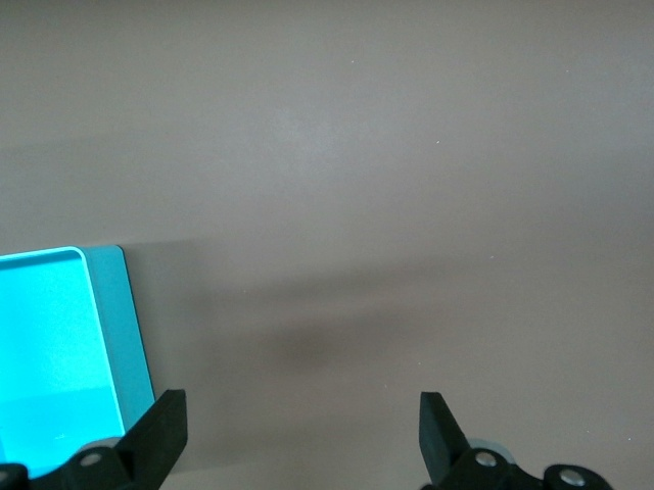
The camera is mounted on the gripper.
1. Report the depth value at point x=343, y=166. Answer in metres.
Roughly 0.523 m from the viewpoint.
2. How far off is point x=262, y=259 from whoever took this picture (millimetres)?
Maybe 537 mm.
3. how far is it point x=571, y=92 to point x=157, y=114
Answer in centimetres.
Around 54.2 cm, point to point.
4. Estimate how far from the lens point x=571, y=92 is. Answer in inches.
Estimated at 20.3 in.
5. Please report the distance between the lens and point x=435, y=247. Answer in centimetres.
Close to 54.1 cm.
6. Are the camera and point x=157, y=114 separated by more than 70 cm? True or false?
False
